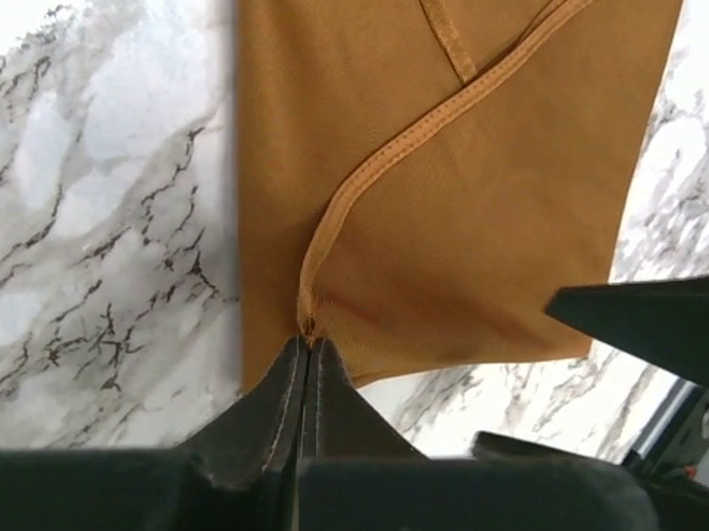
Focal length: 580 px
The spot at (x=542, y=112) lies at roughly 25 centimeters from the camera.
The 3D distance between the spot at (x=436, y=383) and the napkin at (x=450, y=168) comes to 10 centimeters.
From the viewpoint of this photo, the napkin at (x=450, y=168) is 23 centimeters away.
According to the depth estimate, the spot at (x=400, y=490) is 3 centimeters from the camera.
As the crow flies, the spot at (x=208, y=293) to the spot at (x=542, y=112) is 17 centimeters.
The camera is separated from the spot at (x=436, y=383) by 26 centimeters.
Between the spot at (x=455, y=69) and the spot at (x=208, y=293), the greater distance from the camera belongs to the spot at (x=455, y=69).
